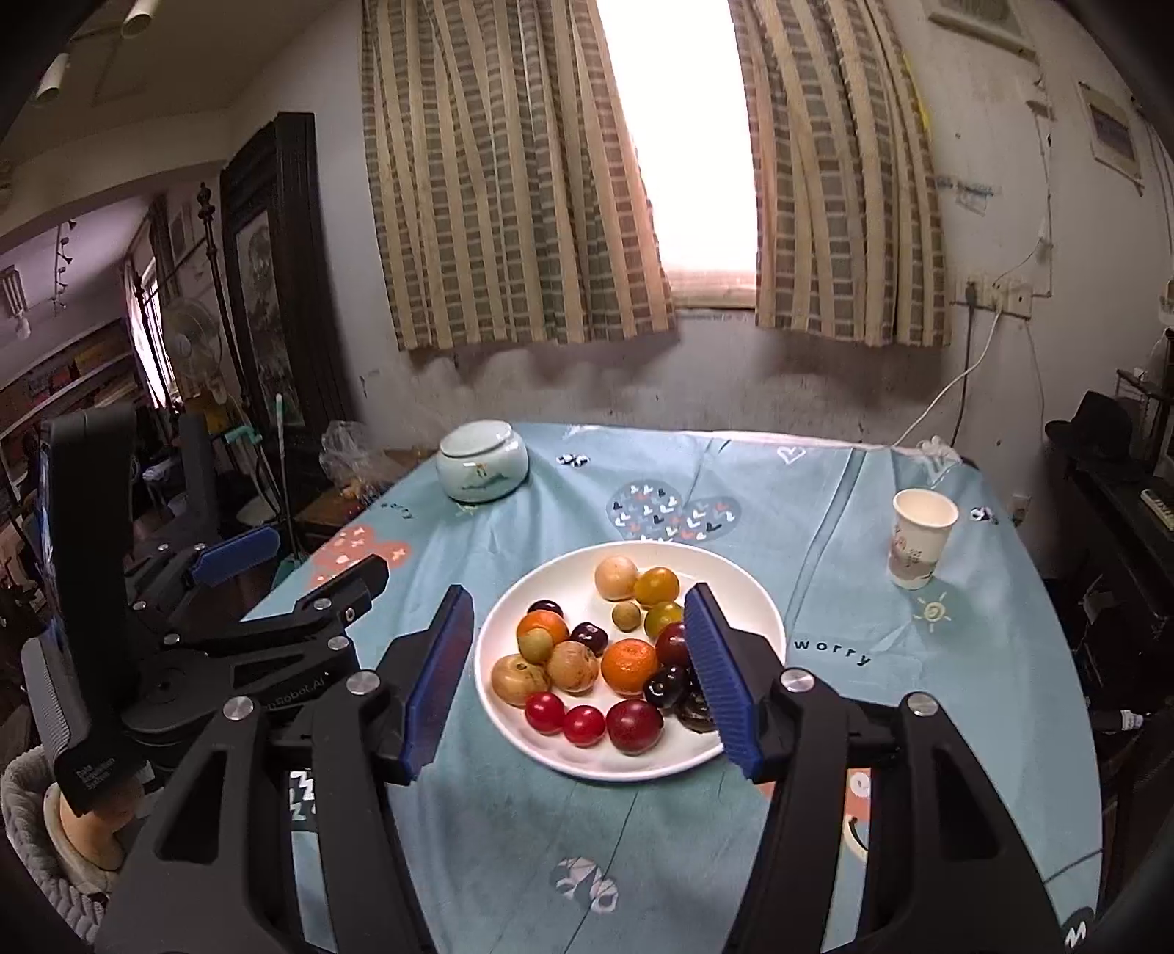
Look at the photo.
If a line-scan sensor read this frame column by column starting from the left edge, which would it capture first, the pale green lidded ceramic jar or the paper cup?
the pale green lidded ceramic jar

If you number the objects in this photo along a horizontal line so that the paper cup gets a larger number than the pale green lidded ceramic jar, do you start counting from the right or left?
left

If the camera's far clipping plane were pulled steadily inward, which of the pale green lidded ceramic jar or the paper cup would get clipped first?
the pale green lidded ceramic jar

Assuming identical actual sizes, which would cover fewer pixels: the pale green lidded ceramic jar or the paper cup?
the pale green lidded ceramic jar

